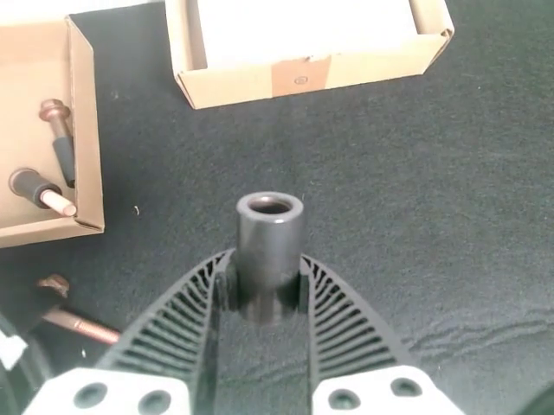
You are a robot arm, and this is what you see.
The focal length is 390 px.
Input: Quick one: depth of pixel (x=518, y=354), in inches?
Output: Roughly 10.4 in from the viewpoint.
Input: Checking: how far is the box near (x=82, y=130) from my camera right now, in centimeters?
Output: Approximately 26.8 cm.
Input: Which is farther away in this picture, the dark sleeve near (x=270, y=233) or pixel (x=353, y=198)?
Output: Pixel (x=353, y=198) is the farther one.
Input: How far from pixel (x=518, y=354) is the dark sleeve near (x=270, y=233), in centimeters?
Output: I'd say 24.1 cm.
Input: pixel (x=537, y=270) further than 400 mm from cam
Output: No
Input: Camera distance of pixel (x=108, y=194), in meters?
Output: It's about 0.289 m away.
